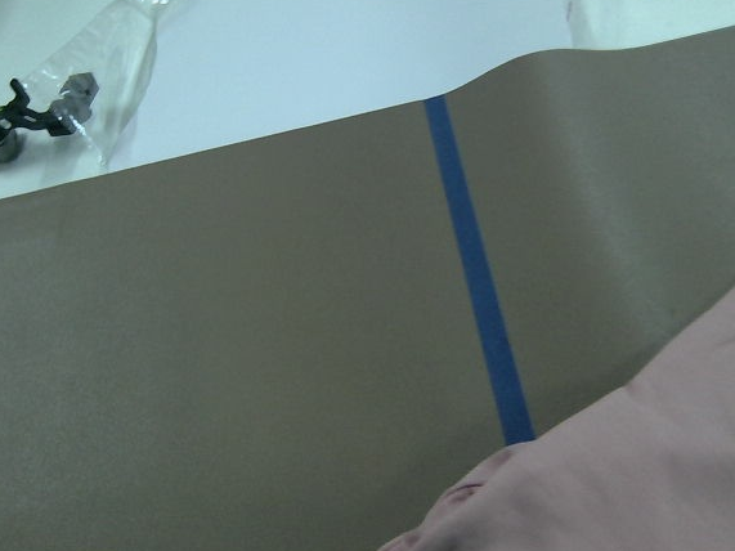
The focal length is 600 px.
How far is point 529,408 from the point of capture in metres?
0.210

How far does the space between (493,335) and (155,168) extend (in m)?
0.192

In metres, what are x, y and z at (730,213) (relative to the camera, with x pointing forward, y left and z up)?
(0.232, -0.141, 0.024)

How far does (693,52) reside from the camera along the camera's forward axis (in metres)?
0.275

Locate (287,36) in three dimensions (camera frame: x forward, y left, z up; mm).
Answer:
(487, 65, 195)

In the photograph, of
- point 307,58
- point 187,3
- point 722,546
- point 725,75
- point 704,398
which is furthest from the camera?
point 187,3

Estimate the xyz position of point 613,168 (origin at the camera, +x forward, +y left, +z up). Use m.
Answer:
(0.252, -0.103, 0.045)

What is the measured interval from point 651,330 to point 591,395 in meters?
0.034

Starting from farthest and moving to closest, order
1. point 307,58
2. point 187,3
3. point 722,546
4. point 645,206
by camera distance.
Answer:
1. point 187,3
2. point 307,58
3. point 645,206
4. point 722,546

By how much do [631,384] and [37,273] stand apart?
0.865 ft

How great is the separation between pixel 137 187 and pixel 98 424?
0.398ft

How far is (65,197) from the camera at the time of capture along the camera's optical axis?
1.010ft

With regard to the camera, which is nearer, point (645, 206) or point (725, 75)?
point (645, 206)

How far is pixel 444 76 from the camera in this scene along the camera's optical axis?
428mm

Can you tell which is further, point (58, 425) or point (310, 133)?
point (310, 133)

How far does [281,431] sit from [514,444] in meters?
0.084

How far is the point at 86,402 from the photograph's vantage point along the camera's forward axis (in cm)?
24.6

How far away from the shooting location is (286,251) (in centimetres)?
26.4

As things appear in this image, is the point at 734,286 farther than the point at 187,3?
No

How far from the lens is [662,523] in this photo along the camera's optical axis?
0.185 meters

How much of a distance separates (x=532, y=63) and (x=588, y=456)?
18.5 centimetres

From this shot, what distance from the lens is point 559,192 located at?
25.1 centimetres

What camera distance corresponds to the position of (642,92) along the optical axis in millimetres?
269
